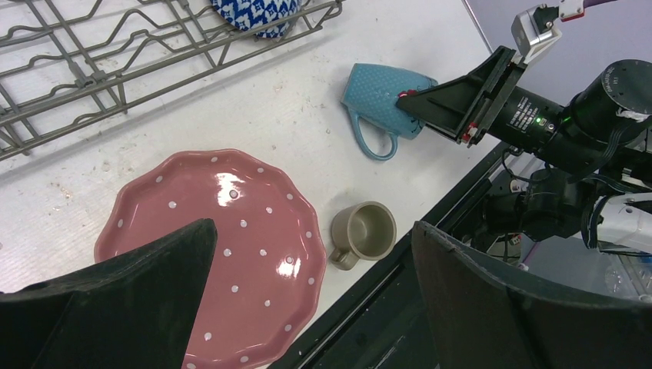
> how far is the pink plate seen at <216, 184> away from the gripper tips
190 millimetres
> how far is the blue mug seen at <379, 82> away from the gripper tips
294 millimetres
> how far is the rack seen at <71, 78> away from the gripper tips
304 millimetres
